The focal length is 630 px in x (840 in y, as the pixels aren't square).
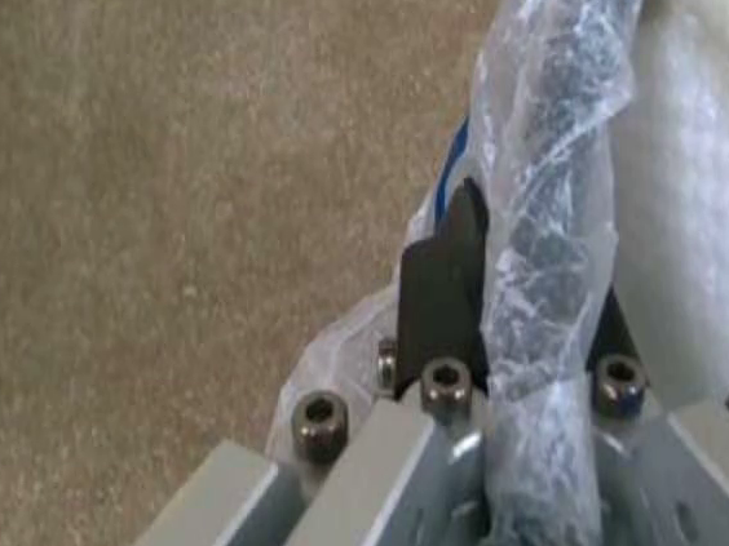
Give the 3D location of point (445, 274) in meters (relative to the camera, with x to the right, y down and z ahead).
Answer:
(0.016, 0.000, 0.120)

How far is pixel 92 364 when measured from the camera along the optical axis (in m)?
0.354

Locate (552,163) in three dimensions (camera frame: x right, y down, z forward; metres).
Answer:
(0.031, -0.013, 0.100)

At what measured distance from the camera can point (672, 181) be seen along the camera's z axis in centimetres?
11.0

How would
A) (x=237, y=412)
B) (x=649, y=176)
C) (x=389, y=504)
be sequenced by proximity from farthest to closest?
1. (x=237, y=412)
2. (x=649, y=176)
3. (x=389, y=504)

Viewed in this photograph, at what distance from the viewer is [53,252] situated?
0.376 meters

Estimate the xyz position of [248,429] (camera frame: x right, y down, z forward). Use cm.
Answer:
(-6.1, 6.3, 35.2)

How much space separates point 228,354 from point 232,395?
0.062ft

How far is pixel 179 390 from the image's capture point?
0.355m

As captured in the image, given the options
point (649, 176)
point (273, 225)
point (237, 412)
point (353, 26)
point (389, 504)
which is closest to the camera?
point (389, 504)

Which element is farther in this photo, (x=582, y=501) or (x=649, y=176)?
(x=649, y=176)

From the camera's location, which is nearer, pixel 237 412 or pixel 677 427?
pixel 677 427

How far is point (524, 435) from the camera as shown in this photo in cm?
9.4

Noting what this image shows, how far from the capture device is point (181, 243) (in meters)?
0.388

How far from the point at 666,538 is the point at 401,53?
408 mm

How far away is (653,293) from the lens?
0.382 ft

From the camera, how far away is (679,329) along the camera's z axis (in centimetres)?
11.3

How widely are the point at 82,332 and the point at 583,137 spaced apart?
1.060 feet

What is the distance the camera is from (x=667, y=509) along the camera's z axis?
0.087 metres

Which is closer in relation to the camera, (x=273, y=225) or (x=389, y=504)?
(x=389, y=504)

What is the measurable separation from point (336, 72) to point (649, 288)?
0.361 m

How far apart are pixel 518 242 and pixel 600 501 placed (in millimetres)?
32
